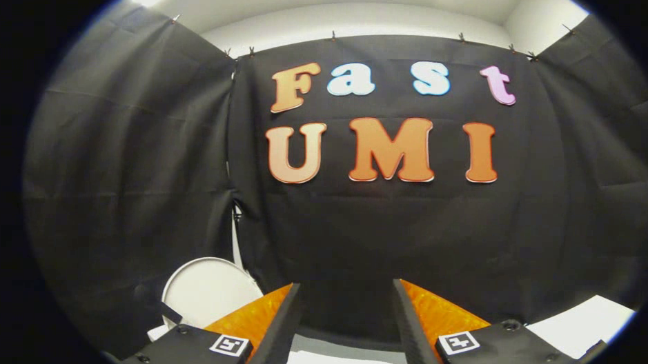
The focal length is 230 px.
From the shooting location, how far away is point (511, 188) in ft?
2.602

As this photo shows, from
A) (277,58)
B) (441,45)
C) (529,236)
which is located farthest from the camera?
(277,58)

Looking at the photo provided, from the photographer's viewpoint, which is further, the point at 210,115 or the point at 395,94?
the point at 210,115

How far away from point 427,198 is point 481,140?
0.420m

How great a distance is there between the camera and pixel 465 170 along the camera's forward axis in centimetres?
88.0

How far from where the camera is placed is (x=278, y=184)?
1.238m

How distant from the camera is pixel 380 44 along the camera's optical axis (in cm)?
108.1

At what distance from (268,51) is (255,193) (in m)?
1.167

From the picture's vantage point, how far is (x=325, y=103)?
3.739 feet

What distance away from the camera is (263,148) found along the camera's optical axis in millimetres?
1290

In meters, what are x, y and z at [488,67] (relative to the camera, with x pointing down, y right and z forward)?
(-0.767, 0.880, 0.854)

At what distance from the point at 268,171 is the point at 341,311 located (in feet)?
3.353

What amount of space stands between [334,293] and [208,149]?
1.184m

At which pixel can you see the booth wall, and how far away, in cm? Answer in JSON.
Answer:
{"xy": [384, 242], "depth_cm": 99.8}

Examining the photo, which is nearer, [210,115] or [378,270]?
[378,270]

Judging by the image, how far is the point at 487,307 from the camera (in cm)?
77.1

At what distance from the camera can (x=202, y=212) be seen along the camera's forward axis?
1126 mm

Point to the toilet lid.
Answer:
(205,293)

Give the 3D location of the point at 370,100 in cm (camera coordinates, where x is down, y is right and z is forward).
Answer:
(-47.1, 22.1, 105.5)
